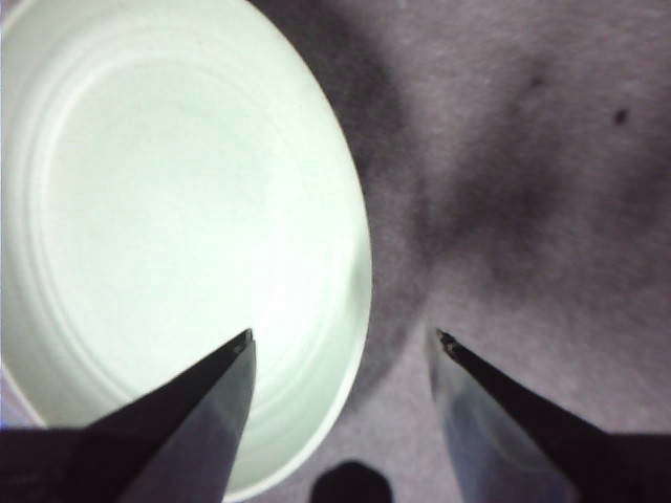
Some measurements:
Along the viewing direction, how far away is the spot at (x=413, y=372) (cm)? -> 16.9 cm.
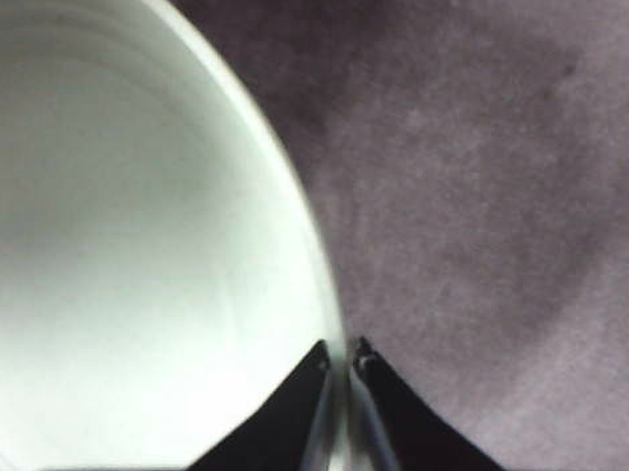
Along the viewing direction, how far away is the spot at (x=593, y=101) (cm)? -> 20.8 cm.
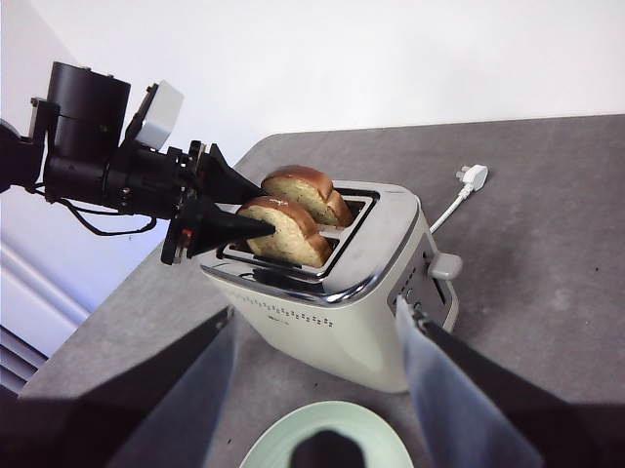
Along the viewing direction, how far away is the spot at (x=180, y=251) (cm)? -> 38.5 cm.
